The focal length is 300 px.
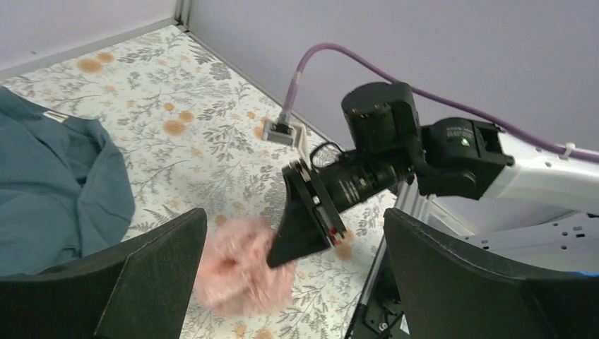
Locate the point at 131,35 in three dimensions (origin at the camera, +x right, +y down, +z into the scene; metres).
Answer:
(-0.378, -0.306, 0.669)

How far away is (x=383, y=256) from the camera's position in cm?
61.9

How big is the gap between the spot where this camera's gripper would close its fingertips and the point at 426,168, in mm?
205

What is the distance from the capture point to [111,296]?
74mm

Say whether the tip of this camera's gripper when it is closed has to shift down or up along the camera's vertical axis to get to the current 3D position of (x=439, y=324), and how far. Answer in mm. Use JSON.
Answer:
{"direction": "down", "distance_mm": 28}

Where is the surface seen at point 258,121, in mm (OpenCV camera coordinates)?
(-95, -115, 686)

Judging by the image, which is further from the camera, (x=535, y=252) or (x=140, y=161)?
(x=140, y=161)

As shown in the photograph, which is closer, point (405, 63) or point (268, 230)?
point (268, 230)

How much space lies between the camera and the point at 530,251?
1.301 ft

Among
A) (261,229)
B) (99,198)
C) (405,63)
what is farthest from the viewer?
(405,63)

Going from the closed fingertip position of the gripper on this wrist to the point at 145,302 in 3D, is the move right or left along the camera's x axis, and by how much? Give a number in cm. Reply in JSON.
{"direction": "left", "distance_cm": 4.4}

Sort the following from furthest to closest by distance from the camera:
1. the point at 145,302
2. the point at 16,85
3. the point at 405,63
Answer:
1. the point at 405,63
2. the point at 16,85
3. the point at 145,302

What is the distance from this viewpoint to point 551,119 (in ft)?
1.876

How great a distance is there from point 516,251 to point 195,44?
770 mm

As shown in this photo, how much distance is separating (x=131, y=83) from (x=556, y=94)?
80.3cm

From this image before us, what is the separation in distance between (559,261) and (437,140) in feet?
0.779

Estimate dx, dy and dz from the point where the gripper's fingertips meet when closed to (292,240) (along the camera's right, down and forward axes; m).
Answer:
(-0.008, 0.059, 0.201)

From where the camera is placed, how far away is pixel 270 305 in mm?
360

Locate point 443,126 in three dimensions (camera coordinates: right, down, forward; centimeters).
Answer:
(15.3, -5.0, 32.4)

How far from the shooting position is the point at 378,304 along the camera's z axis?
543 millimetres

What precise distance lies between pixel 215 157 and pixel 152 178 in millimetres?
121

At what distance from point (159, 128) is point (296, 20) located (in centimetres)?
37.9

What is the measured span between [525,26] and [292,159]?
0.482 m

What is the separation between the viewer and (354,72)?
0.691 metres

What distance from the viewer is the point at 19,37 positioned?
500mm

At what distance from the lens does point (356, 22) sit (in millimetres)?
626
